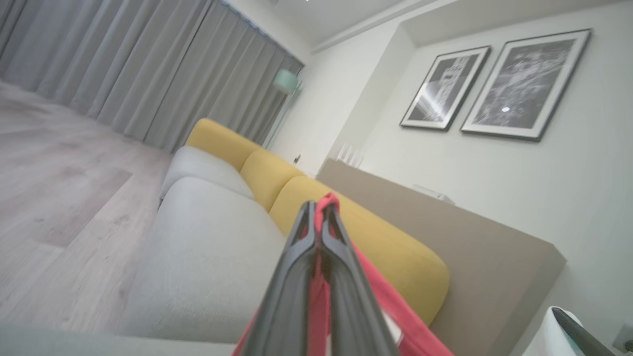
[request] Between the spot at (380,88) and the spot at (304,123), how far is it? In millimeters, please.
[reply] 935 mm.
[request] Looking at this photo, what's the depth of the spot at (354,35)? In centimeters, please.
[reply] 259.8 cm.
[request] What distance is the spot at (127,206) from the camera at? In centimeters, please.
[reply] 138.0 cm.
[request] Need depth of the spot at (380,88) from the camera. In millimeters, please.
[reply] 2053 mm.
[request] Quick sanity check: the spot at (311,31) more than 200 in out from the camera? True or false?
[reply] False.
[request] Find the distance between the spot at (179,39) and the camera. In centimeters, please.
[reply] 283.9 cm.
